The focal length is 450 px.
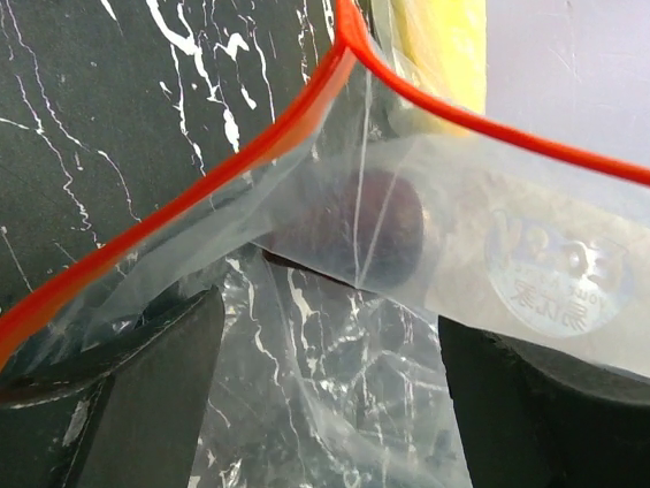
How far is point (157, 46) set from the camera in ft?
0.457

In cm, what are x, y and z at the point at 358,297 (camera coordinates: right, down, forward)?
(2.2, 3.5, 29.2)

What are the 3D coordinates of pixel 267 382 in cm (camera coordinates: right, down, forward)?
(-2.4, 5.9, 19.2)

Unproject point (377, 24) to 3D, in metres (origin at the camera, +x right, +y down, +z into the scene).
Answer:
(0.038, -0.158, 0.323)

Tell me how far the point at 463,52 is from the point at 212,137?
0.779 ft

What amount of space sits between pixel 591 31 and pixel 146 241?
0.567 metres

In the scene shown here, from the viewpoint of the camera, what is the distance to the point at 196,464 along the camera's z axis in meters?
0.150

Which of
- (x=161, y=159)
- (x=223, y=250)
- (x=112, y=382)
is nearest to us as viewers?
(x=112, y=382)

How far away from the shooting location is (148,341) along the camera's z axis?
0.323ft

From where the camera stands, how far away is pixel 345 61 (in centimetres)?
27.3

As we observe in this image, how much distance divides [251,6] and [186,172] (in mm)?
86

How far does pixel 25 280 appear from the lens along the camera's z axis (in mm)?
101

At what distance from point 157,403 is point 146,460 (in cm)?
1.1

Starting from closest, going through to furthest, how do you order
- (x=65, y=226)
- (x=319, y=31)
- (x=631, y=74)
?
(x=65, y=226) → (x=319, y=31) → (x=631, y=74)

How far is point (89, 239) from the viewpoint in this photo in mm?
116

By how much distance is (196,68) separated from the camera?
156 mm

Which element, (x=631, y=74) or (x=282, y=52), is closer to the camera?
(x=282, y=52)

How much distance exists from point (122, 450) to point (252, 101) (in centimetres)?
14.4

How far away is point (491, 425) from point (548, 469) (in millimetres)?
26

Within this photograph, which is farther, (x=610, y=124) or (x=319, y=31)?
(x=610, y=124)

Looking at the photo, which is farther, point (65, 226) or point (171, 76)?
point (171, 76)

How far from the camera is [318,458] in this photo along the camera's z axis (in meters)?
0.234

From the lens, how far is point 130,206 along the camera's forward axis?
12.9 centimetres
